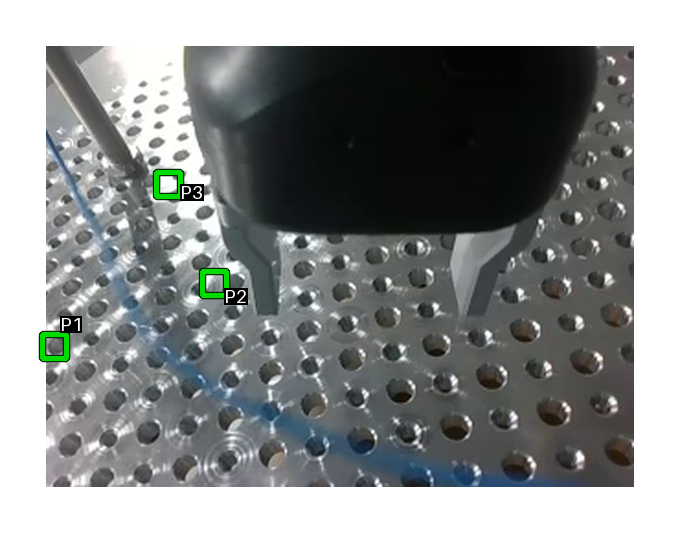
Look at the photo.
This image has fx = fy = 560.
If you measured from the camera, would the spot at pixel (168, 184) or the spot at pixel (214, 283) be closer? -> the spot at pixel (214, 283)
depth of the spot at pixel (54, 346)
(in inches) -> 8.5 inches
